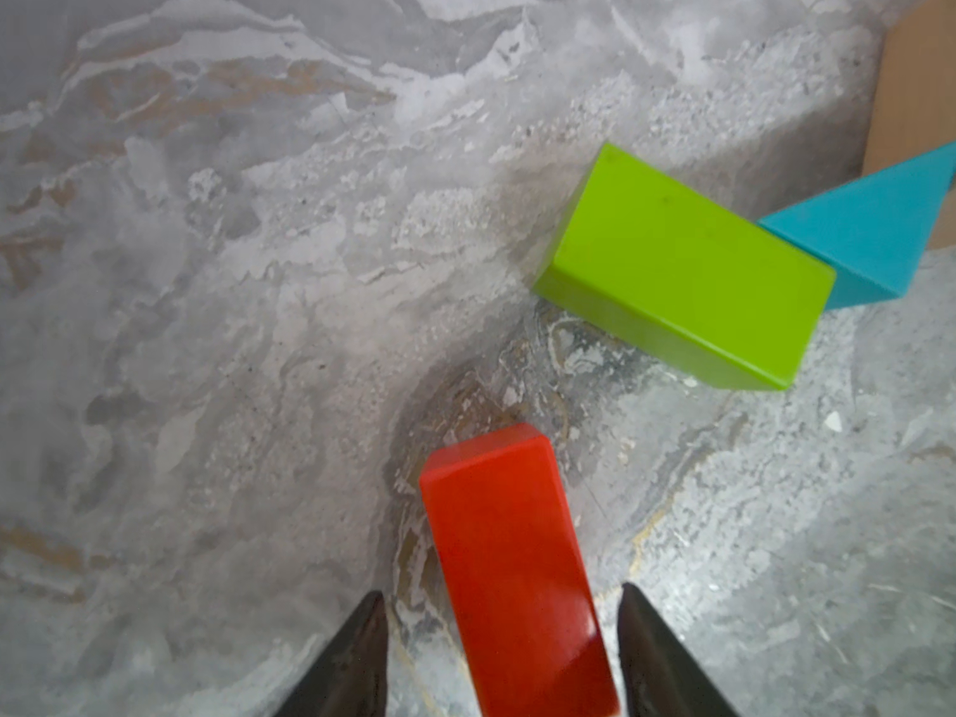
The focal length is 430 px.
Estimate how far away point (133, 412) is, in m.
0.105
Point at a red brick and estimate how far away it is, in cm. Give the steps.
Location: (497, 500)
Edge pixels: (451, 603), (584, 567)
Size in the image = √((584 - 451)² + (603 - 567)²) = 138 px
Actual size ≈ 2.7 cm
Distance = focal length × actual size / size in the image = 430 × 2.7 / 138 = 8.4 cm
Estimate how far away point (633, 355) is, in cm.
11.6
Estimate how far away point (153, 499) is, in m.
0.106
